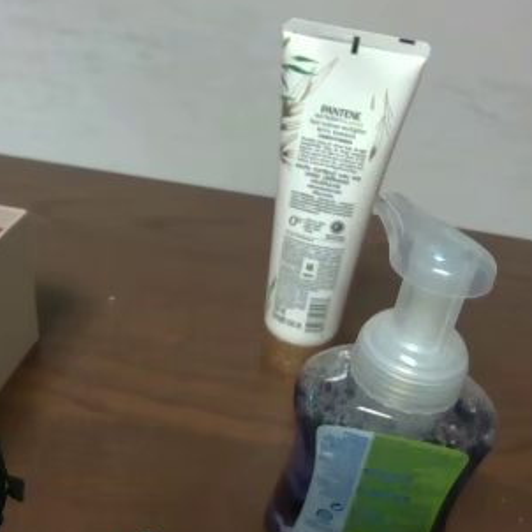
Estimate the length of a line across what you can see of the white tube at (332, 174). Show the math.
Actual span ≈ 18.4 cm
Endpoints: (301, 346), (358, 32)
Span in the image = sqrt((358 - 301)^2 + (346 - 32)^2) = 319 px
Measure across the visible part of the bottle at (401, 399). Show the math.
Actual span ≈ 7.6 cm
Endpoints: (310, 359), (492, 440)
Span in the image = sqrt((492 - 310)^2 + (440 - 359)^2) = 199 px
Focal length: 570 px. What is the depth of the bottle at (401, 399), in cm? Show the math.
Distance = focal length * actual span / span in the image = 570 * 7.6 / 199 = 21.8 cm
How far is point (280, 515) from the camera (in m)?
0.256
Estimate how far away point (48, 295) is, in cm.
41.4
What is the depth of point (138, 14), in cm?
53.3
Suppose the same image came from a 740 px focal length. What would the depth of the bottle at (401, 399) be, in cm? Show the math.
Distance = focal length * actual span / span in the image = 740 * 7.6 / 199 = 28.3 cm
